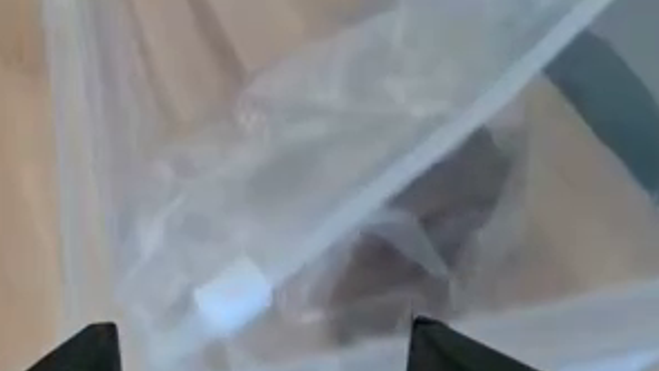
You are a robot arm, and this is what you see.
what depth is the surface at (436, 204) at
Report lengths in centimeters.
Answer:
34.5 cm
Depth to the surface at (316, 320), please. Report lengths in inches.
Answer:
11.9 in
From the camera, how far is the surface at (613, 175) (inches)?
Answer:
14.4 in
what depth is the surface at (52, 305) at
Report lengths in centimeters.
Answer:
31.6 cm
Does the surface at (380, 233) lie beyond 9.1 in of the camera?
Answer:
yep
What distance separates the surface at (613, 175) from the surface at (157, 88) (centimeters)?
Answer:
23.4 cm
